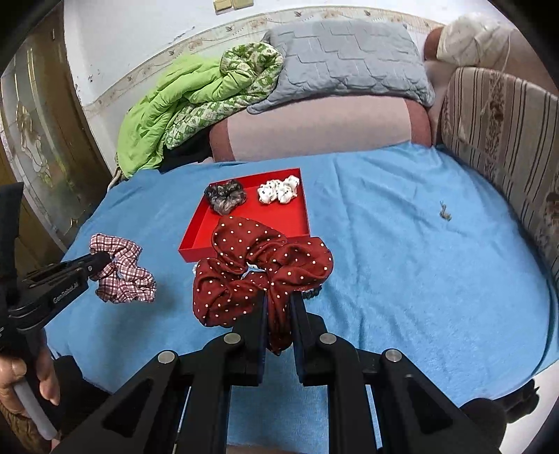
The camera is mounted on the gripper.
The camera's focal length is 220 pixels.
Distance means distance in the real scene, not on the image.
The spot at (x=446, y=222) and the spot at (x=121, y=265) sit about 52 cm from each other.
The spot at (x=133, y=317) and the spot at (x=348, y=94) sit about 83 cm from each other.
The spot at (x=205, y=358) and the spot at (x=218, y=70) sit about 88 cm from each other.
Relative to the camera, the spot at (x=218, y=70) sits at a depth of 59 cm.
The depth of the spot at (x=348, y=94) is 56 cm.
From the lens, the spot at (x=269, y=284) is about 12 cm away.
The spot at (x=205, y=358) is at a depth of 6 cm.
